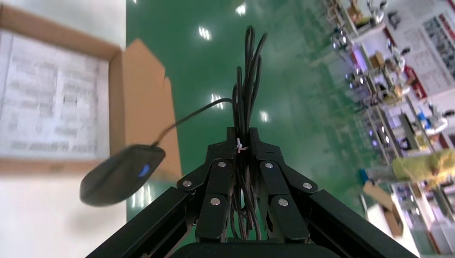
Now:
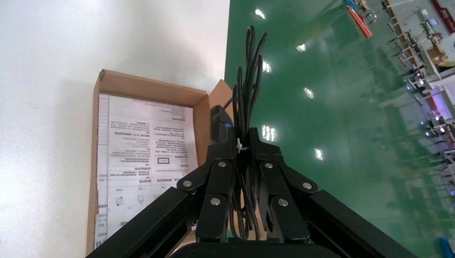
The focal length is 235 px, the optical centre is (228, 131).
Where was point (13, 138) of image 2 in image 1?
out of view
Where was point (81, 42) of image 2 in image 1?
out of view
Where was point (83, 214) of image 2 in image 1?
out of view
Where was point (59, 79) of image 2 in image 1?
out of view
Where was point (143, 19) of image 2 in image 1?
out of view
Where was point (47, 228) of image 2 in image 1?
out of view
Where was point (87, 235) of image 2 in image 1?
out of view
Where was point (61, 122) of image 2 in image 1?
out of view
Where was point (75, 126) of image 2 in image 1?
out of view
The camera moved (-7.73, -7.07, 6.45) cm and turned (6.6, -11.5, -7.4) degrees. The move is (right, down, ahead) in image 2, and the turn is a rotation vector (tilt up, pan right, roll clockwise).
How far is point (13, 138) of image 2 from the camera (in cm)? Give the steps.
Match in image 1: out of view, so can't triangulate
Estimated depth ≈ 26.8 cm
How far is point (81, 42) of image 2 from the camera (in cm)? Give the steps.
Match in image 1: out of view, so can't triangulate
Estimated depth ≈ 35.2 cm
